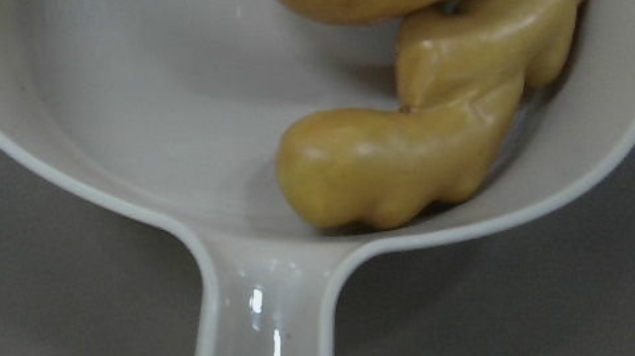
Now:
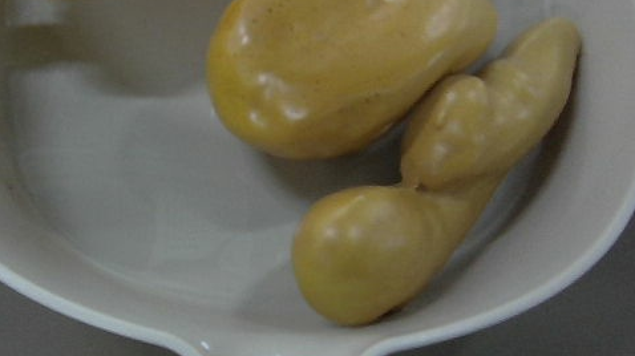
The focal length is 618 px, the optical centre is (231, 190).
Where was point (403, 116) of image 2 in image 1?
moved
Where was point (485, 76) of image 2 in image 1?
moved
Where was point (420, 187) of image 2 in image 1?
moved
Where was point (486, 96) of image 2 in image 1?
moved
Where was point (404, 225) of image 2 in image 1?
moved
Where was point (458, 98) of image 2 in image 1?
moved
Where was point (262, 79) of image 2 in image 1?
moved
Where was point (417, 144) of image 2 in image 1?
moved
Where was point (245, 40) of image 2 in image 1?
moved
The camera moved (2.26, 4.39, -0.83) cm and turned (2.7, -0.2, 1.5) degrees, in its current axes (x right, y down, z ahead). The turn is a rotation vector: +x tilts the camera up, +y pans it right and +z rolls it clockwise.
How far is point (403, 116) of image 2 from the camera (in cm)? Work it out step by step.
Same point in image 1: it moved, so can't triangulate
Depth by eye ≈ 18.4 cm
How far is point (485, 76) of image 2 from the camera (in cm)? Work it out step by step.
Same point in image 1: it moved, so can't triangulate
Depth by eye ≈ 18.7 cm
